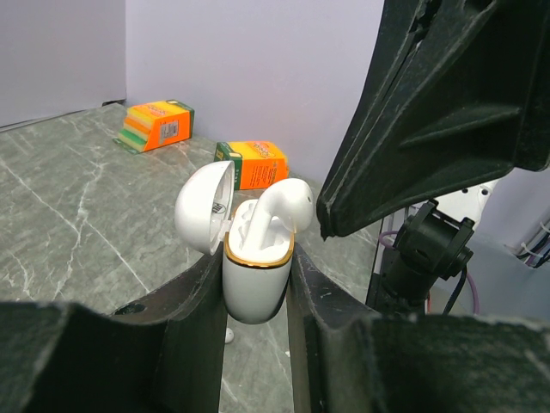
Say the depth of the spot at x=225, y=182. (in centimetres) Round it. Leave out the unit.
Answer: 13
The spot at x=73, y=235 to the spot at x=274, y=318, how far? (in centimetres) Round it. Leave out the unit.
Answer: 30
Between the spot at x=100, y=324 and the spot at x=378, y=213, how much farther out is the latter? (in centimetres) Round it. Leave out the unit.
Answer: 8
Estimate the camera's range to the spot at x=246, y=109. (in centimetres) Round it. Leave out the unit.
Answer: 78
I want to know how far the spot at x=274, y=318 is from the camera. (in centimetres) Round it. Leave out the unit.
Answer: 42
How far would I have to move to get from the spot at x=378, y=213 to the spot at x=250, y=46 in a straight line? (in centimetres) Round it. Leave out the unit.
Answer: 69
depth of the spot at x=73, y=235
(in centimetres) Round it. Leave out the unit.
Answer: 46
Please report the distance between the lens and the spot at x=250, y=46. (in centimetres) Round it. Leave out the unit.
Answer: 71
